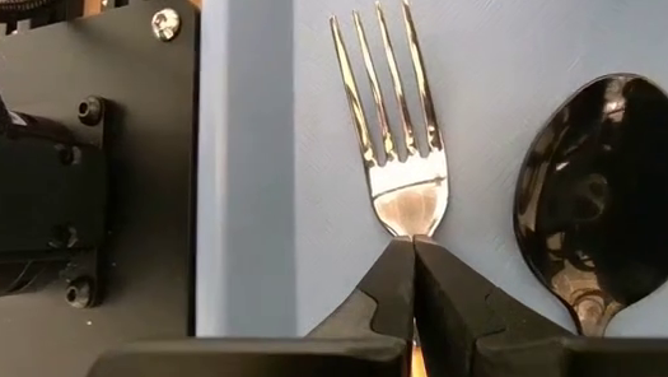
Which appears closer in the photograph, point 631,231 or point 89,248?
point 631,231

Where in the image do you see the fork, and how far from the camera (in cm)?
(409, 189), 11.2 cm

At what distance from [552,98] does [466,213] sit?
3.8 centimetres

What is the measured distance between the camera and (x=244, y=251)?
117 millimetres

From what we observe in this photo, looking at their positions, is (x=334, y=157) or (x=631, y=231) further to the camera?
(x=334, y=157)

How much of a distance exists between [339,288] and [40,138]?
3.58 inches

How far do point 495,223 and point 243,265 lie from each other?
7.0cm

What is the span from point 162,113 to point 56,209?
0.039 meters

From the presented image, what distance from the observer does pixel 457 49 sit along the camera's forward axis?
11.2 centimetres

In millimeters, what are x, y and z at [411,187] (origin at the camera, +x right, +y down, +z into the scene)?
(21, 0, 112)

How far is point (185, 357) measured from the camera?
0.119 ft

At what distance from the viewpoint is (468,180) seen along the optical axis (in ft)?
0.360

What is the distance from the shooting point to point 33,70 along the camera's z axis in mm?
156

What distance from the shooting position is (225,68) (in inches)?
4.52

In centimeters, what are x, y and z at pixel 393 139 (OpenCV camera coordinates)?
(1.7, -1.4, 11.5)

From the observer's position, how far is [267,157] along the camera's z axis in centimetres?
12.2

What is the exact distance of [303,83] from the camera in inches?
4.97
